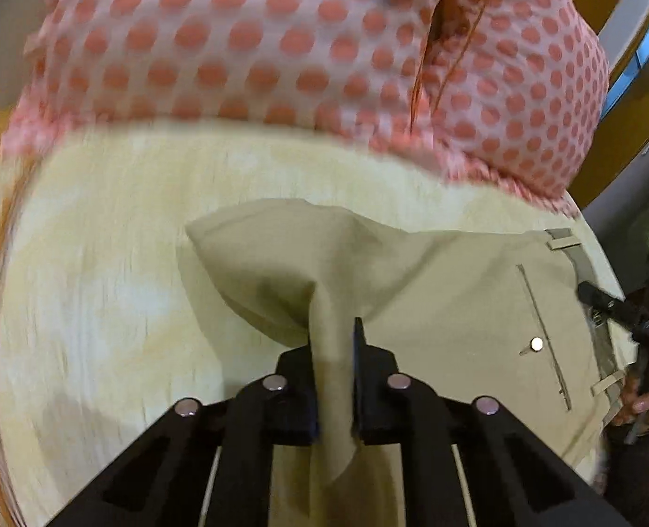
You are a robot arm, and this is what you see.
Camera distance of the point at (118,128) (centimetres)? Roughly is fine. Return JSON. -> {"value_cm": 20}
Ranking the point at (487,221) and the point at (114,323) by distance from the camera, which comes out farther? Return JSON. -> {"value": "point at (487,221)"}
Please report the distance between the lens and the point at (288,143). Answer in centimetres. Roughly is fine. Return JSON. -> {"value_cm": 25}
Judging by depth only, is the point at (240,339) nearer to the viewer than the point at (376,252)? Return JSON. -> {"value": true}
